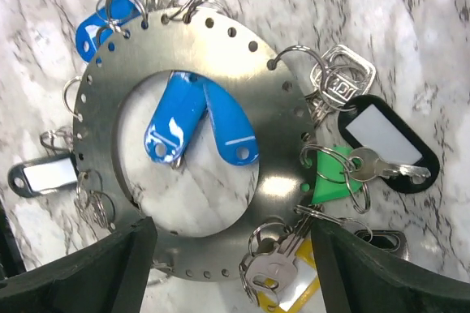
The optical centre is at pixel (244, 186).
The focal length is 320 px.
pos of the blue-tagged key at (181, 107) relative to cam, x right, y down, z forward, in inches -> [-1.2, -1.5, 6.1]
